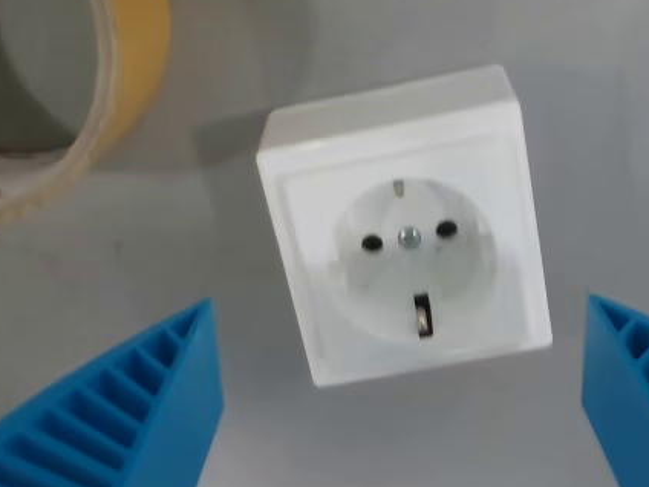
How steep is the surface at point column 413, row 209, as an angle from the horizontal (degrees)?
23
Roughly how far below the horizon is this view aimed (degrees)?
71
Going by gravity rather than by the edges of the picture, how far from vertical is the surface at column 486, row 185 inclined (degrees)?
86
